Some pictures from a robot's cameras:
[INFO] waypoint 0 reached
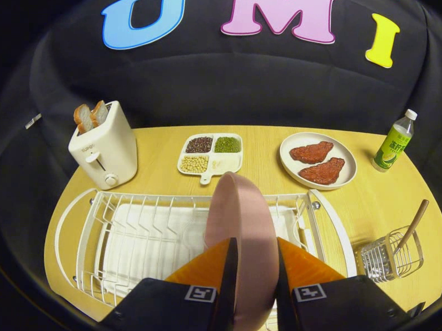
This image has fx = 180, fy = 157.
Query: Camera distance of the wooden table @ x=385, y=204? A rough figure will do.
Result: That's 278 mm.
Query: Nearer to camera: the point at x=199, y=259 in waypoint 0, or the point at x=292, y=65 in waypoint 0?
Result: The closer one is the point at x=199, y=259 in waypoint 0.
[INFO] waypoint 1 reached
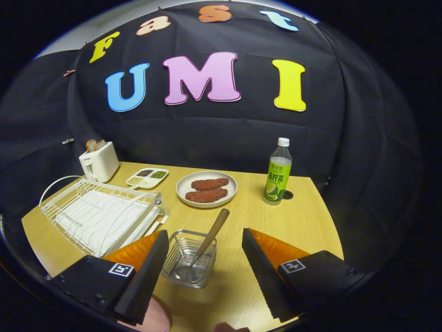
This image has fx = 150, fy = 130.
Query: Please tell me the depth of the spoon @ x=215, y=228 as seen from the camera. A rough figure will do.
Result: 199 mm from the camera.
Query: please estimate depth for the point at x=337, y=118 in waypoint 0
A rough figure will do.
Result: 569 mm or so.
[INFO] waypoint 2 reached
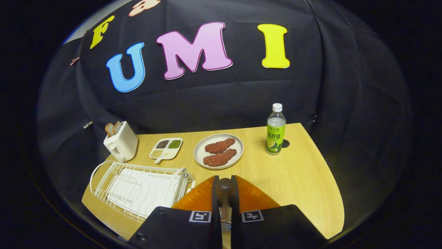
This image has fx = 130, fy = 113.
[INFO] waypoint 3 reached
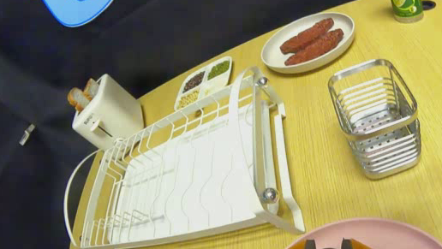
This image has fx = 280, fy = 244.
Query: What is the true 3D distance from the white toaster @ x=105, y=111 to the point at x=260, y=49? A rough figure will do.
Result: They're about 400 mm apart.
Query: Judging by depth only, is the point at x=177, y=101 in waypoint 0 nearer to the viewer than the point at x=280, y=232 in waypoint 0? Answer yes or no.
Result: no
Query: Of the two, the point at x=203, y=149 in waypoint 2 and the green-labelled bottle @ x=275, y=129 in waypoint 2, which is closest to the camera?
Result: Should be the green-labelled bottle @ x=275, y=129 in waypoint 2.
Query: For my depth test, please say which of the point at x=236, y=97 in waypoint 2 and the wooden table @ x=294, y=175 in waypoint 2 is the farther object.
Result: The point at x=236, y=97 in waypoint 2 is more distant.
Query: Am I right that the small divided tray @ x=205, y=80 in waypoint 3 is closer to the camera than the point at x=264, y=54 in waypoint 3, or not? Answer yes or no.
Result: no
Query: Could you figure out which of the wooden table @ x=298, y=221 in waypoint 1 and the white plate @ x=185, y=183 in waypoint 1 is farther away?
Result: Farther: the white plate
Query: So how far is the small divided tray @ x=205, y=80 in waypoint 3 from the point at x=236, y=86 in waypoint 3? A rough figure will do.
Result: Somewhere around 360 mm.
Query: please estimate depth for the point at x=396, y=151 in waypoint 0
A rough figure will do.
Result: I'd say 286 mm.
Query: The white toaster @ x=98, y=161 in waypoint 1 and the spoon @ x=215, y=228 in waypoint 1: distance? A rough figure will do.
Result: I get 585 mm.
